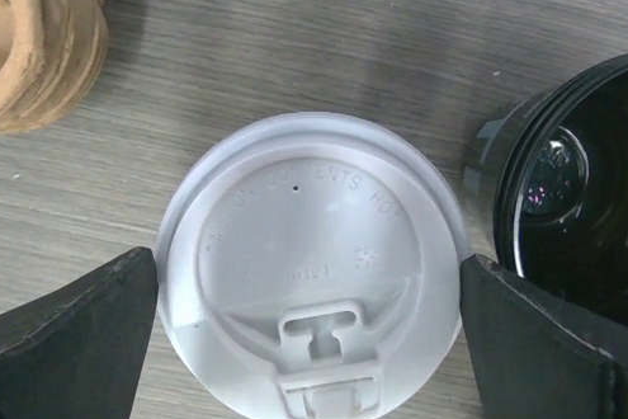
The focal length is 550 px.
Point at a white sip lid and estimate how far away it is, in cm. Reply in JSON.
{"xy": [314, 241], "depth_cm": 14.0}
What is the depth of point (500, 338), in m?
0.115
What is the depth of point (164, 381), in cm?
26.1
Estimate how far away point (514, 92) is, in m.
0.237
